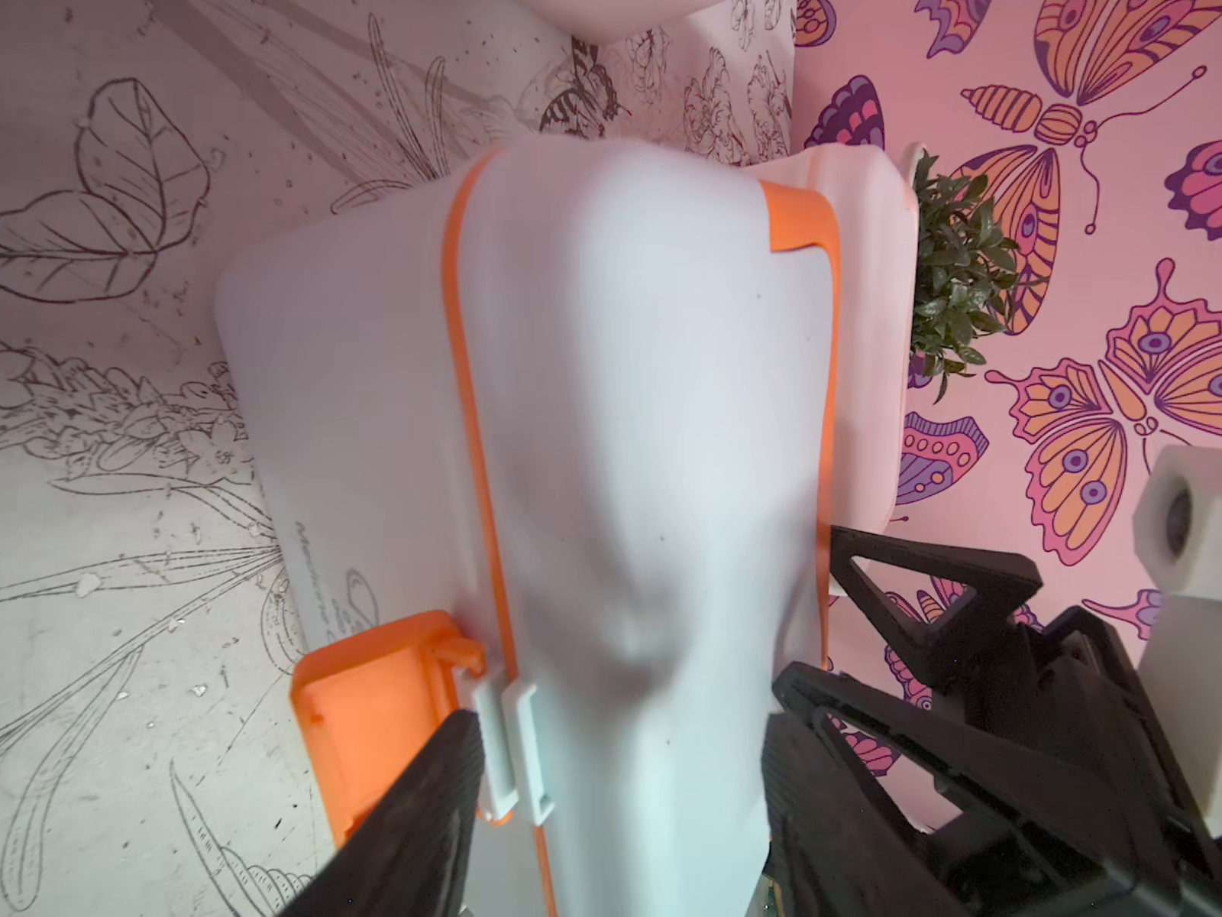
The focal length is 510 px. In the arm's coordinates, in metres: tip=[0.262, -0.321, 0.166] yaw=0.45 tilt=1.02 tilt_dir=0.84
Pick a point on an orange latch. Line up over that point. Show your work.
Orange latch: at (362, 698)
Spot straight below the gripper: (600, 727)
Offset right in the image ≈ -0.025 m
Offset up in the image ≈ 0.005 m
Image right, in the arm's axes = (cos(yaw), sin(yaw)) = (cos(0.45), sin(0.45)) = (0.900, 0.435)
Image up, in the arm's axes = (-sin(yaw), cos(yaw)) = (-0.435, 0.900)
Move = offset right · image right + offset up · image up = -0.025 · (0.900, 0.435) + 0.005 · (-0.435, 0.900) = (-0.025, -0.006) m
Goal = tip + move = (0.262, -0.321) + (-0.025, -0.006) = (0.237, -0.327) m
Length of the move = √((-0.025)² + (-0.006)²) = 0.026 m
Lined up to begin with (within 0.02 m)? 0.026 ≥ 0.02, so no
